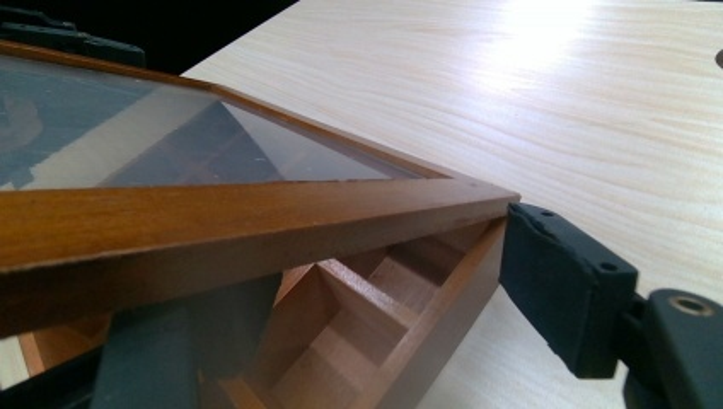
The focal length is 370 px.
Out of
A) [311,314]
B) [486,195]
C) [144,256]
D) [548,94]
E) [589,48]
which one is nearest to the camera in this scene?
[144,256]

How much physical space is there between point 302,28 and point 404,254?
1.360 feet

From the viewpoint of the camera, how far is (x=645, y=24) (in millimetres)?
328

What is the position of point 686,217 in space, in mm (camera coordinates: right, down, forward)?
(179, 7, 203)

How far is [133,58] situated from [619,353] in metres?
0.334

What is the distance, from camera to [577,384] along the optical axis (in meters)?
0.165

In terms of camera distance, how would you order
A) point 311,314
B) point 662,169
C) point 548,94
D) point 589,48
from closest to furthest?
point 311,314
point 662,169
point 548,94
point 589,48

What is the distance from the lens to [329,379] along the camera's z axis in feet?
0.612

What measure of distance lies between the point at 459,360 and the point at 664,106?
0.233 m

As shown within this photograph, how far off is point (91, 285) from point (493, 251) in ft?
0.506

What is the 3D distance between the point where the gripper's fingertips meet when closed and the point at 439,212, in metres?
0.015

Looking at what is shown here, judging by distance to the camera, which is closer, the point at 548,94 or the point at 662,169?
the point at 662,169

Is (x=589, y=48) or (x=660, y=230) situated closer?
(x=660, y=230)

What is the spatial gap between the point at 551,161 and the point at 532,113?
0.055 metres

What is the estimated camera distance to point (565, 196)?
0.230 m

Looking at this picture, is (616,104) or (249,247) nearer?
(249,247)

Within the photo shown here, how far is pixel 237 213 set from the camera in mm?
68

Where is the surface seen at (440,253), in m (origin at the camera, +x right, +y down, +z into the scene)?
(0.047, 0.029, 0.217)

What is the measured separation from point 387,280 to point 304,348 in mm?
60

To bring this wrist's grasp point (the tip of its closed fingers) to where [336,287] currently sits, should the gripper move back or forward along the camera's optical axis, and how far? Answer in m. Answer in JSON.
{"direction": "forward", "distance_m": 0.069}

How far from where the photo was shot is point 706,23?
1.011 ft

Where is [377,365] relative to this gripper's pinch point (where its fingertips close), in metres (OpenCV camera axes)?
(0.000, 0.075, 0.074)

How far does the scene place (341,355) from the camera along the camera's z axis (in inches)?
7.61

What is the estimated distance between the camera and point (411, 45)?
1.330 feet

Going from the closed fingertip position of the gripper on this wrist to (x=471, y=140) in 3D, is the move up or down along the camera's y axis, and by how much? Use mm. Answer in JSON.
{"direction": "up", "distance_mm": 55}

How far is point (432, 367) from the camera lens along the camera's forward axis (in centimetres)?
16.5

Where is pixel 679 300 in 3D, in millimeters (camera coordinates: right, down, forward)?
(54, 16, 62)
